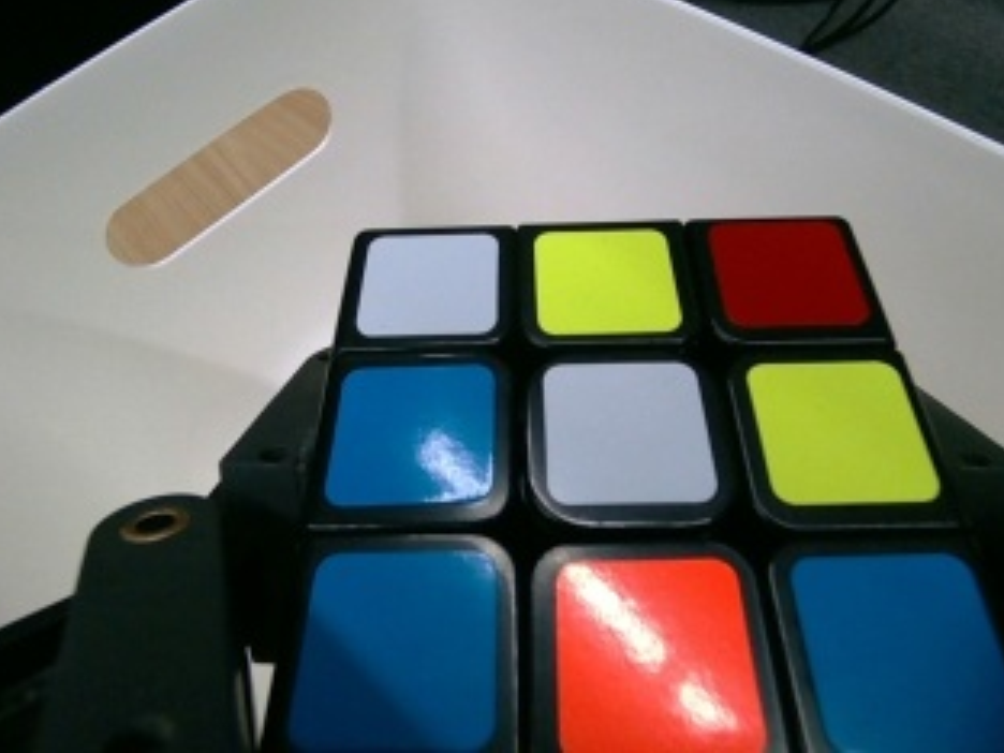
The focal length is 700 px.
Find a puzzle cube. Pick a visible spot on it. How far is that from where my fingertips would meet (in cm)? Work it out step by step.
Where the fingertips would meet: at (588, 407), depth ≈ 11.2 cm
Puzzle cube: at (609, 477), depth ≈ 7.0 cm
Forward = object depth - fingertip depth = 7.0 - 11.2 = -4.2 cm
Right of the fingertips ≈ -0.1 cm
Down from the fingertips ≈ 0.5 cm
Distance = √(forward² + right² + down²) = √((-4.2)² + (-0.1)² + 0.5²) = 4.2 cm
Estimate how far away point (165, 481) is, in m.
0.245
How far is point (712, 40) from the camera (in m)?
0.162
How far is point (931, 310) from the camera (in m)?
0.166
